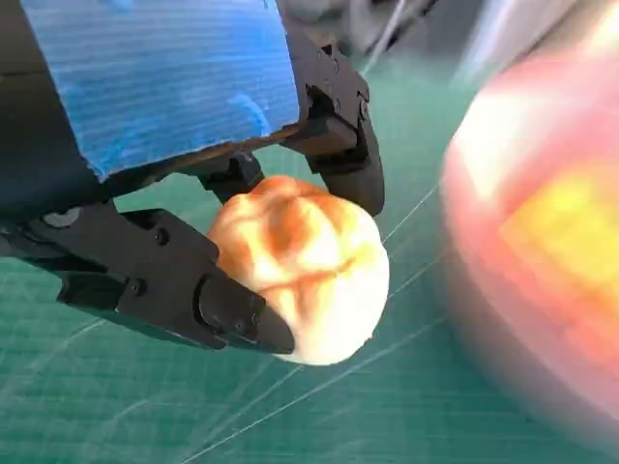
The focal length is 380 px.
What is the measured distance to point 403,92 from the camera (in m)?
0.39

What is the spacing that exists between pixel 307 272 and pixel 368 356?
12.4cm

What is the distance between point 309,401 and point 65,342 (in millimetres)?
139

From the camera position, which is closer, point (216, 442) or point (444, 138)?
point (216, 442)

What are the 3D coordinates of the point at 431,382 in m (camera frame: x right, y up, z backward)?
(0.070, -0.084, -0.214)

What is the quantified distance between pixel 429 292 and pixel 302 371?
0.325 feet

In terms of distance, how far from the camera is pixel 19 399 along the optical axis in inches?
7.51

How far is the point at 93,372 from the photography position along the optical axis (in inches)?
7.93

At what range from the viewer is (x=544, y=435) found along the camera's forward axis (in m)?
0.20

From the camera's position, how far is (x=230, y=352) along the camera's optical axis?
215mm

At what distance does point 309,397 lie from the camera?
20.3cm

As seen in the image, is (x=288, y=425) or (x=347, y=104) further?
(x=288, y=425)

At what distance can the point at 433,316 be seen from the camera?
23.9cm

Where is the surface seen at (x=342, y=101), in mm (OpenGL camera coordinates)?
(11, 43, -122)

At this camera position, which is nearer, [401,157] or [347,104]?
[347,104]

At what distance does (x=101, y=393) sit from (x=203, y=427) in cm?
5.7

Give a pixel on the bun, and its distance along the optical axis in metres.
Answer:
(305, 267), 0.117 metres

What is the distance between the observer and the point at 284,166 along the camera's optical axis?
12.15 inches
